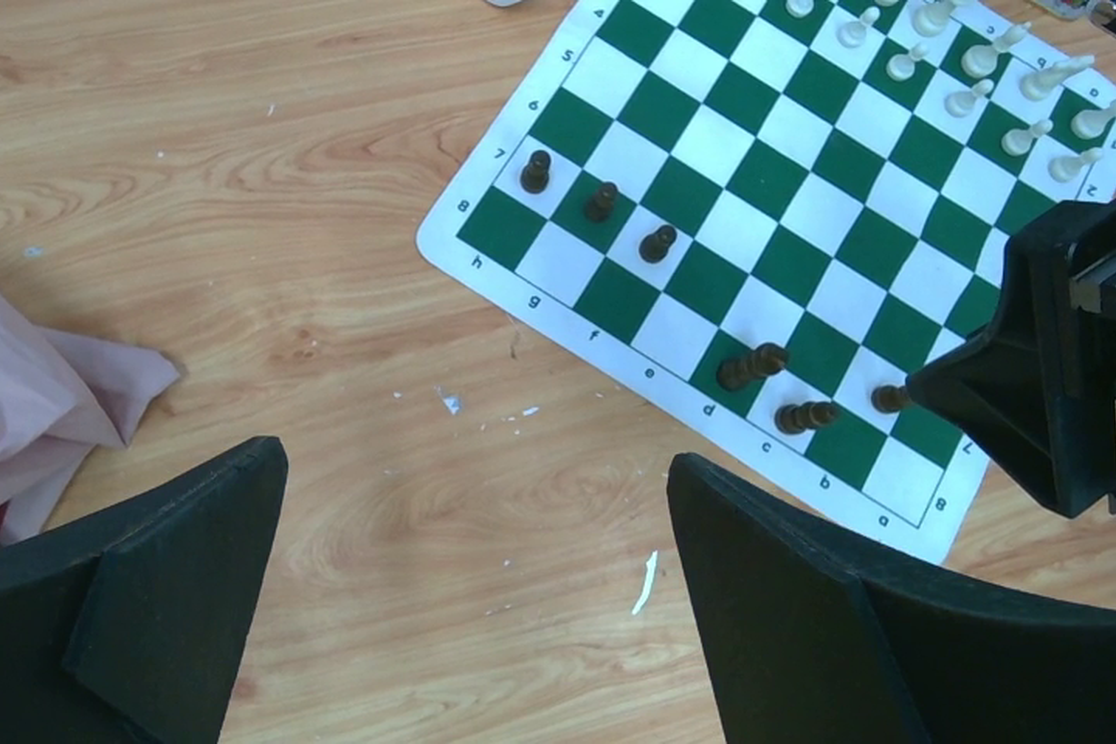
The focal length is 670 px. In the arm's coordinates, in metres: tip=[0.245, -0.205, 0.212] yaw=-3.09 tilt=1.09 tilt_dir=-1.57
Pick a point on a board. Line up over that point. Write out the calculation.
Board: at (845, 200)
Spot straight below the gripper: (443, 497)
Gap right in the picture ≈ 0.229 m
Gap up in the picture ≈ 0.174 m
Picture right, in the arm's axes = (cos(yaw), sin(yaw)) = (cos(-3.09), sin(-3.09)) = (-0.999, -0.052)
Picture up, in the arm's axes = (-sin(yaw), cos(yaw)) = (0.052, -0.999)
Move = gap right × picture right + gap up × picture up = 0.229 × (-0.999, -0.052) + 0.174 × (0.052, -0.999) = (-0.220, -0.186) m
Goal = tip + move = (0.245, -0.205) + (-0.220, -0.186) = (0.025, -0.391) m
Length of the move = √((-0.220)² + (-0.186)²) = 0.288 m
Lined up before the move (within 0.02 m)? 0.288 ≥ 0.02, so no
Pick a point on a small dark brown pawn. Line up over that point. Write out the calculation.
Small dark brown pawn: at (805, 417)
Spot straight below the gripper: (443, 497)
Gap right in the picture ≈ 0.182 m
Gap up in the picture ≈ 0.043 m
Picture right, in the arm's axes = (cos(yaw), sin(yaw)) = (cos(-3.09), sin(-3.09)) = (-0.999, -0.052)
Picture up, in the arm's axes = (-sin(yaw), cos(yaw)) = (0.052, -0.999)
Move = gap right × picture right + gap up × picture up = 0.182 × (-0.999, -0.052) + 0.043 × (0.052, -0.999) = (-0.180, -0.052) m
Goal = tip + move = (0.245, -0.205) + (-0.180, -0.052) = (0.065, -0.257) m
Length of the move = √((-0.180)² + (-0.052)²) = 0.187 m
Lined up before the move (within 0.02 m)? 0.187 ≥ 0.02, so no
